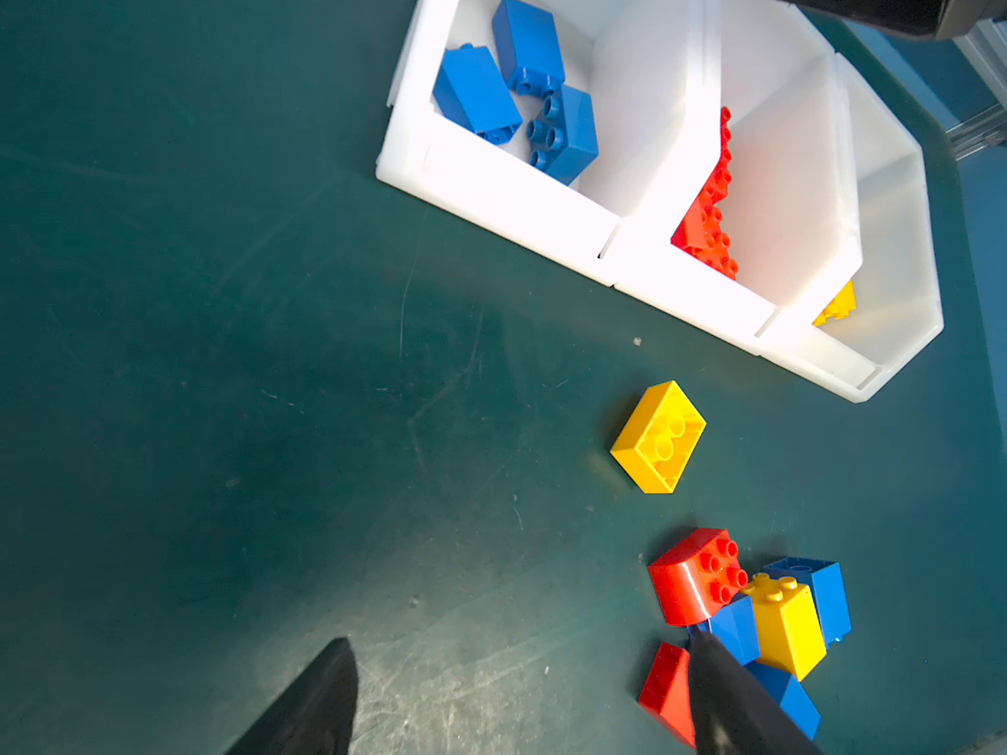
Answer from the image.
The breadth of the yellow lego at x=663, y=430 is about 36 millimeters.
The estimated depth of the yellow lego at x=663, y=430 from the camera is 230 millimeters.
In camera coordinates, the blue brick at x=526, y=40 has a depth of 227 millimeters.
